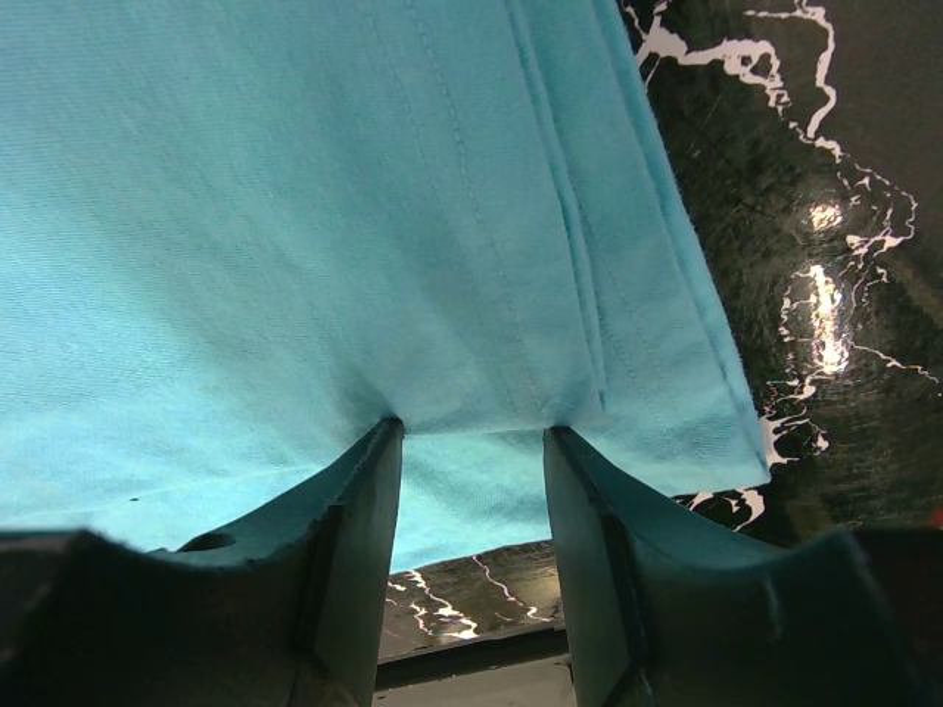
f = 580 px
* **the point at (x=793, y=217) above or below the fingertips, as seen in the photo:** above
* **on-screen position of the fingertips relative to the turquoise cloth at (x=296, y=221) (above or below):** below
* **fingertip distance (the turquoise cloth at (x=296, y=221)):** 7.1 centimetres
